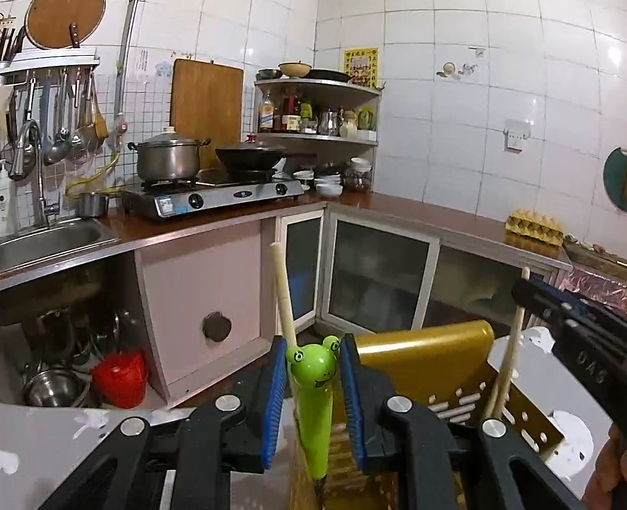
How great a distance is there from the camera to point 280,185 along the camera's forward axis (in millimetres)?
1296

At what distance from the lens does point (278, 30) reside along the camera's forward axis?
160.4cm

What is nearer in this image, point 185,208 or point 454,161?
point 185,208

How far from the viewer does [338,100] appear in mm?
1763

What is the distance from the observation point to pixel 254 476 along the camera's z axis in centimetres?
20.9

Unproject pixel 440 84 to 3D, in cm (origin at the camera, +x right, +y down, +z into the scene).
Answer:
(71.8, -97.7, 149.3)

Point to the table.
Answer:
(8, 452)

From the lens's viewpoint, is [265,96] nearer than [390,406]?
No

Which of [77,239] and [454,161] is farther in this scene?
[454,161]

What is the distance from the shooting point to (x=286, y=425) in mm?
265

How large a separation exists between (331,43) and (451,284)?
1.748 metres

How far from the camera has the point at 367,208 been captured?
1373 mm

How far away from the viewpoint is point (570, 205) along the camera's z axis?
1213 mm

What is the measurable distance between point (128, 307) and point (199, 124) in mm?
951

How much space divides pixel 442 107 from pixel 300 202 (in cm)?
99.4

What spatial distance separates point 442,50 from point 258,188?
134.8 centimetres

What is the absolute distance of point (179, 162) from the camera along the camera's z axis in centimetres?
99.7

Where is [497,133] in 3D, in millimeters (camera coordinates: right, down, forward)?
(980, -661, 1378)
